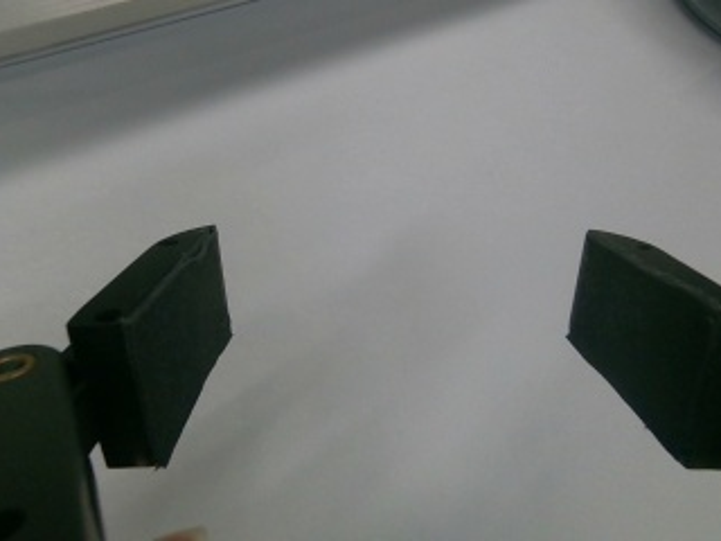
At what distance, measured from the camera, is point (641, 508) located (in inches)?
5.94

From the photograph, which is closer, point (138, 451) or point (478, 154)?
point (138, 451)

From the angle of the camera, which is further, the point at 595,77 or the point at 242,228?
the point at 595,77

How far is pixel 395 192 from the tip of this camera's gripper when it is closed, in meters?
0.09

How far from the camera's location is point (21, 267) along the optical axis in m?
0.15

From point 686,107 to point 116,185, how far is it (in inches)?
10.87

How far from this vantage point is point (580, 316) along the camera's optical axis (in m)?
0.10

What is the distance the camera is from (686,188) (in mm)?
225

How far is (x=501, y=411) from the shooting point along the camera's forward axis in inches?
6.16

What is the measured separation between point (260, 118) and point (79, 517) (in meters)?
0.17

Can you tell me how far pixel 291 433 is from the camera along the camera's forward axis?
5.52 inches

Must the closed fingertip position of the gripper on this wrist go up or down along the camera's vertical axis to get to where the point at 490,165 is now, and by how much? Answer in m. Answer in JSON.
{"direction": "up", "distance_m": 0.040}

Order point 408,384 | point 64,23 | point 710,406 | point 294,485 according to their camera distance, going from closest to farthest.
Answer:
point 710,406, point 294,485, point 408,384, point 64,23

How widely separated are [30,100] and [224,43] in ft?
0.25

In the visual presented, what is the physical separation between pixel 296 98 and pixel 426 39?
7.9cm

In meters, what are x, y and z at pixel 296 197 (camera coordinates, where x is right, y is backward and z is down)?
(-0.023, -0.178, -0.027)

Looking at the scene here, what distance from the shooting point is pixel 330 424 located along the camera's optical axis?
0.14 metres

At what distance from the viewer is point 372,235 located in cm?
17.7

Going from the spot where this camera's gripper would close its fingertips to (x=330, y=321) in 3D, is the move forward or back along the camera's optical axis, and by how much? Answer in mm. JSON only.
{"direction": "forward", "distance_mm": 51}

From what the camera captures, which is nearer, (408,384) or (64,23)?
(408,384)

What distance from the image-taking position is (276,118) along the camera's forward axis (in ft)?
0.63

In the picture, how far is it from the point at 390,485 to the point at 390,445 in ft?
0.04

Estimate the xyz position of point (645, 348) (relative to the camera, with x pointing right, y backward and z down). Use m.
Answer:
(0.050, -0.085, 0.014)

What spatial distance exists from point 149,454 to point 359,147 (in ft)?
0.48

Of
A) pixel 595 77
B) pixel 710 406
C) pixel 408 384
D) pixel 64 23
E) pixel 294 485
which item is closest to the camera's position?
pixel 710 406

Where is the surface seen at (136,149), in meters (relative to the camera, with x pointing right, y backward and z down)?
(-0.079, -0.173, -0.043)

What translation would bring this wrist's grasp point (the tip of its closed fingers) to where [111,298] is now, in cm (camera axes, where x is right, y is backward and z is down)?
(-4.4, 3.3, 0.9)
